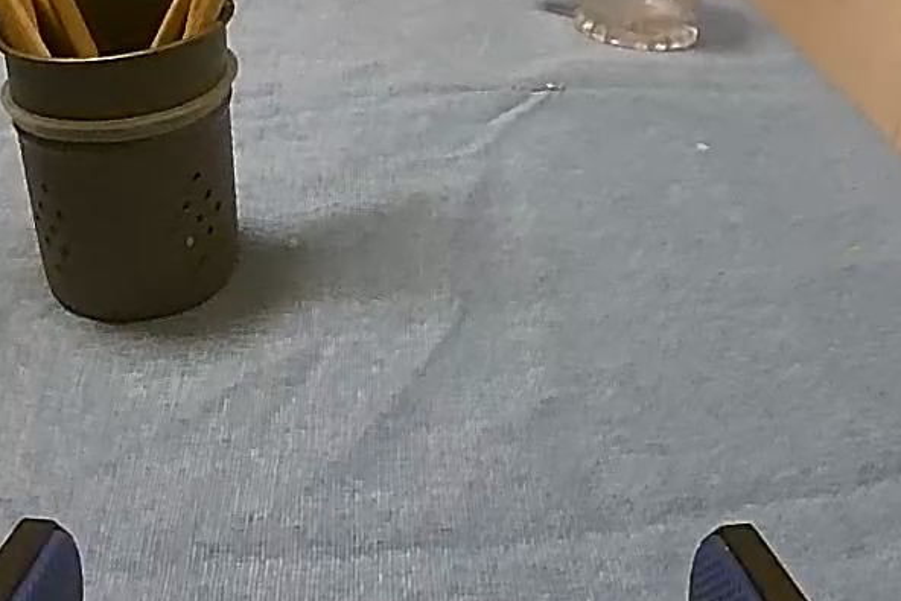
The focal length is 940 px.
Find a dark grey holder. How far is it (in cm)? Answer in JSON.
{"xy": [127, 140], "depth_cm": 27.3}
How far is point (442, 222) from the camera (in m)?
0.368
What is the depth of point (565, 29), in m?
0.552
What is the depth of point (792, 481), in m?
0.252
